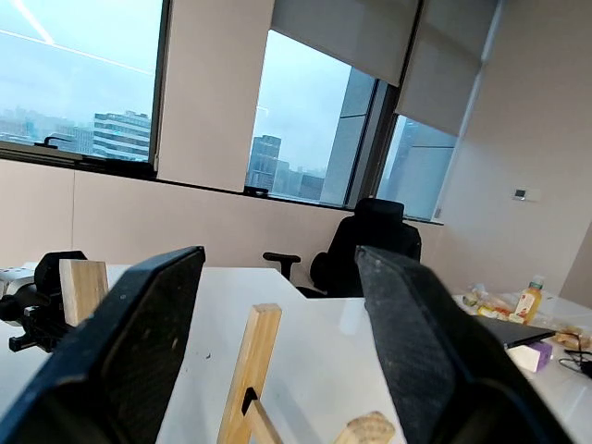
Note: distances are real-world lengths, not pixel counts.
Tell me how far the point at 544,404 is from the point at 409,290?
1.15 inches

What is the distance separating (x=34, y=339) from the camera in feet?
0.936

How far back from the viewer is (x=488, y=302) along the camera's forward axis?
1098 mm

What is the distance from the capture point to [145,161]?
1374 mm

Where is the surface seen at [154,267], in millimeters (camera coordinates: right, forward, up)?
(-34, 72, -8)

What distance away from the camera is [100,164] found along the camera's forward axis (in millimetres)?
1269

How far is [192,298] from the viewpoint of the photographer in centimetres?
9.2

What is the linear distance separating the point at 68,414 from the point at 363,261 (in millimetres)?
81

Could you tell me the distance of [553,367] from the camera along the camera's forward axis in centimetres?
78.8

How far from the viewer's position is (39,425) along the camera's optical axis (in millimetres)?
44

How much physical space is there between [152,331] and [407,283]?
0.203 ft

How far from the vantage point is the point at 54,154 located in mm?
1214

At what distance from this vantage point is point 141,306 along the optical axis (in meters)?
0.063

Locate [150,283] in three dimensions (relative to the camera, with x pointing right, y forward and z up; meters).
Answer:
(-0.033, 0.067, -0.011)

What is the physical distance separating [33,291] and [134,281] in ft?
1.081

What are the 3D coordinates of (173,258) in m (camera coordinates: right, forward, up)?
(-0.033, 0.080, -0.006)

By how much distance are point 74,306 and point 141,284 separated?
0.252 metres
